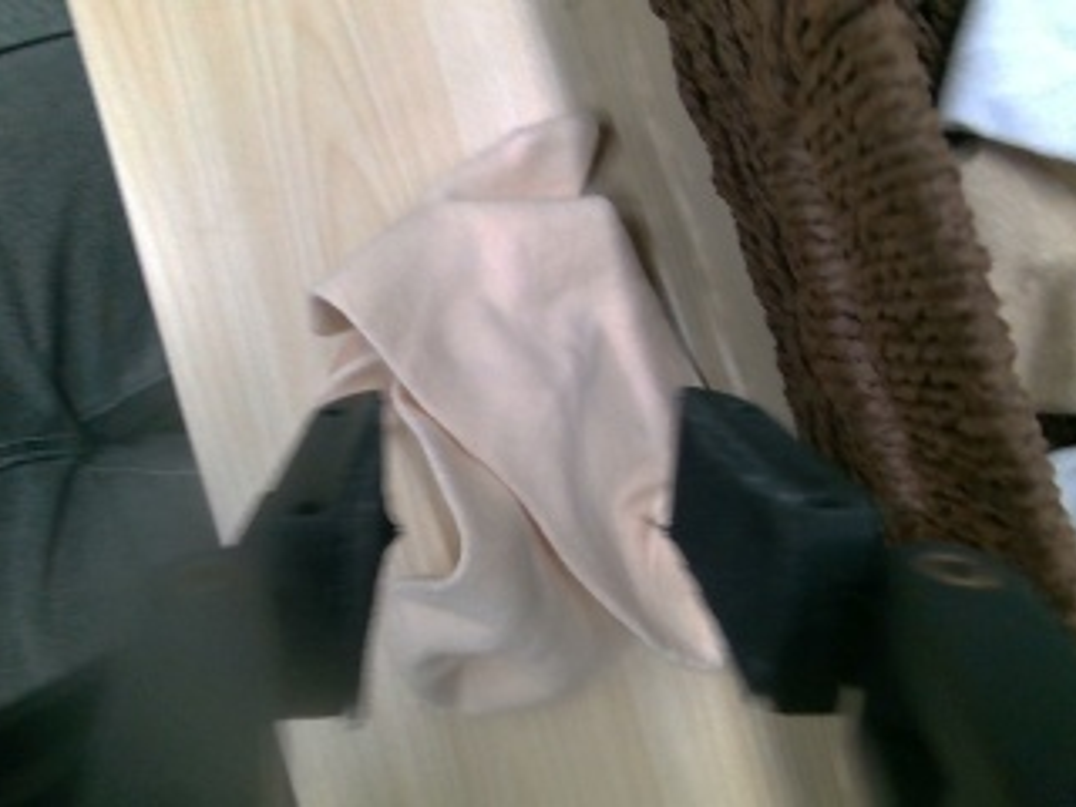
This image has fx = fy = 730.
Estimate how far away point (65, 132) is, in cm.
32.1
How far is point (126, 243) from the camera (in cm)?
33.4
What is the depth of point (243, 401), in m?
0.23
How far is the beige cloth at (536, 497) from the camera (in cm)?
21.4
